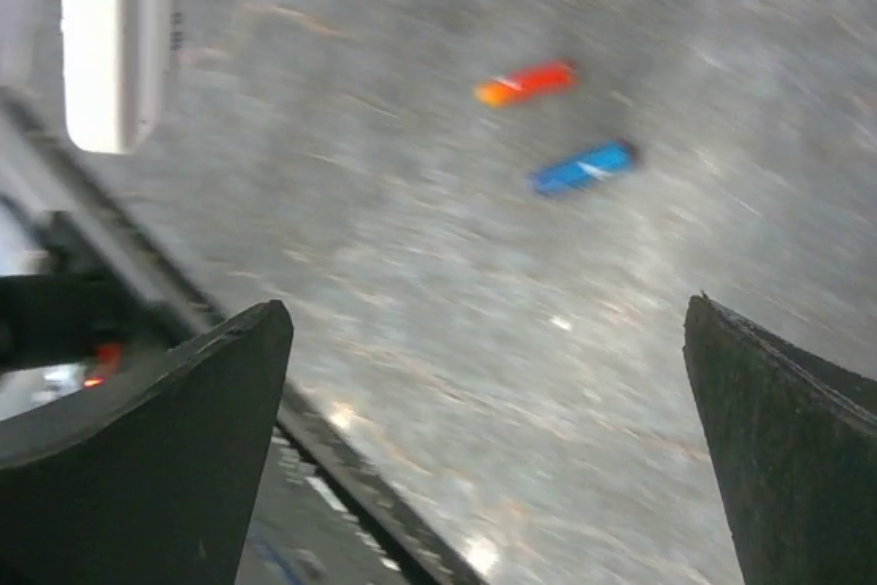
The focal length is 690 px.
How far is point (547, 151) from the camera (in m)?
0.297
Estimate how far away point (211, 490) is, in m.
0.108
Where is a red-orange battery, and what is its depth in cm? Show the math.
Pixel: (541, 80)
Edge pixels: (477, 97), (572, 71)
Apparent size = √((572 − 477)² + (97 − 71)²) = 98 px
Actual size ≈ 4.4 cm
Depth = focal length × actual size / apparent size = 690 × 4.4 / 98 = 31.0 cm
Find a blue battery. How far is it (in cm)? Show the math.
Pixel: (603, 162)
Edge pixels: (535, 190), (635, 149)
Apparent size = √((635 − 535)² + (190 − 149)²) = 108 px
Actual size ≈ 4.5 cm
Depth = focal length × actual size / apparent size = 690 × 4.5 / 108 = 28.8 cm
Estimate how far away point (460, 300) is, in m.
0.320
